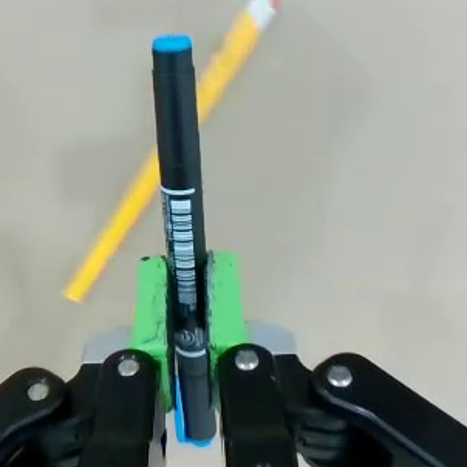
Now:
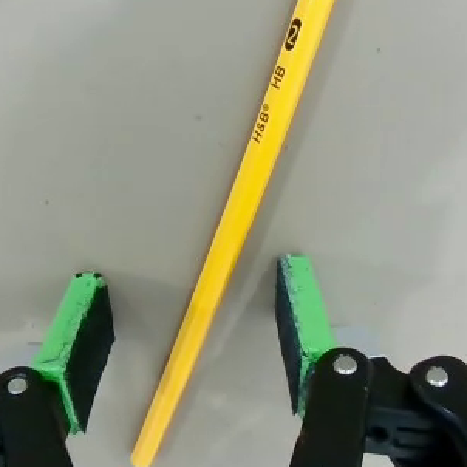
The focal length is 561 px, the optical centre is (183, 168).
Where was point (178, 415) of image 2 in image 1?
[105, 264]
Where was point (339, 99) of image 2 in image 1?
[241, 95]
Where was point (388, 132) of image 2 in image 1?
[261, 119]
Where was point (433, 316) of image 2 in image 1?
[269, 243]
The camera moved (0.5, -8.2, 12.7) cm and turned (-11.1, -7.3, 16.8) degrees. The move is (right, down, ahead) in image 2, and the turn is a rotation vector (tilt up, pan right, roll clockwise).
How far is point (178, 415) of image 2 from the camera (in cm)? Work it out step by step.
In image 1: (105, 264)
Lens distortion: too large to triangulate
Depth ≈ 17.1 cm
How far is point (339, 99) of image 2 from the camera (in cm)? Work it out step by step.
In image 1: (241, 95)
Lens distortion: small
Without the rotation = (241, 95) rotated by (11.1, 7.3, -16.8) degrees = (276, -47)
Shift in y = -47 - 99 = -146 px
Pixels from centre = -47 - 168 = -215 px
Depth = (focal length × move down - pixels from centre × move ahead) / shift = (561 × (-8.2) - (-215) × 12.7) / (-146) = (-4600.2 - (-2730.5)) / (-146) = -1869.7 / (-146) = 12.8 cm
